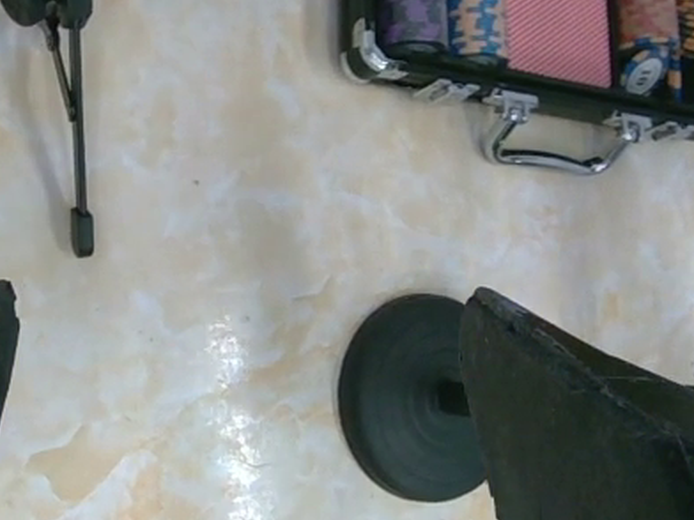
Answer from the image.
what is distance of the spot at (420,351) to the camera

42.0 cm

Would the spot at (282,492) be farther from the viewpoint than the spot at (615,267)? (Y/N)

N

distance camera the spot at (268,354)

38.9 cm

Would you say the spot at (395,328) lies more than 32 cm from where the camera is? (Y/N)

Y

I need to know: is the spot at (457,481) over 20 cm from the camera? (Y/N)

Y

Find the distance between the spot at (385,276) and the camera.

43.2 cm

